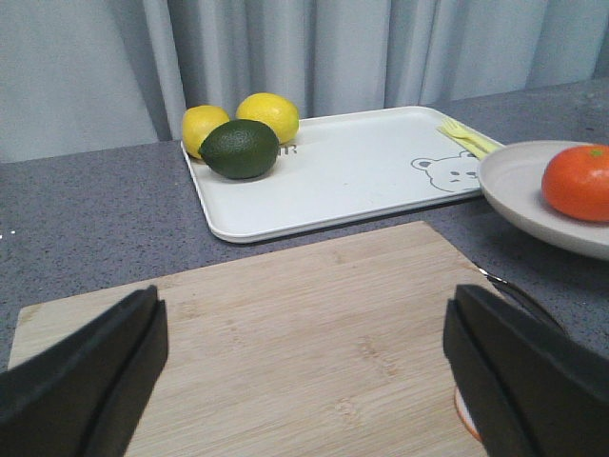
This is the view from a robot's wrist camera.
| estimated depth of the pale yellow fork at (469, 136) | 24.1 inches. |
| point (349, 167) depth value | 22.0 inches. |
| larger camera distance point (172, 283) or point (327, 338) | Point (172, 283). |
